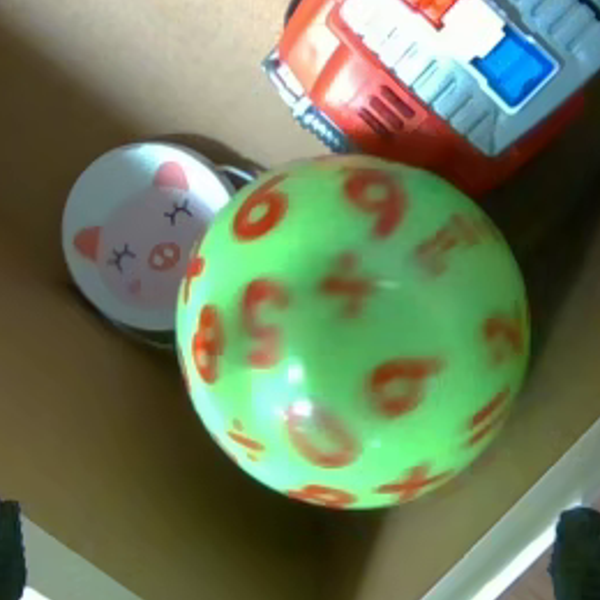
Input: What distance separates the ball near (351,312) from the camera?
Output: 0.117m
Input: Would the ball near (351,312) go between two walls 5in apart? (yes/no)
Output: yes
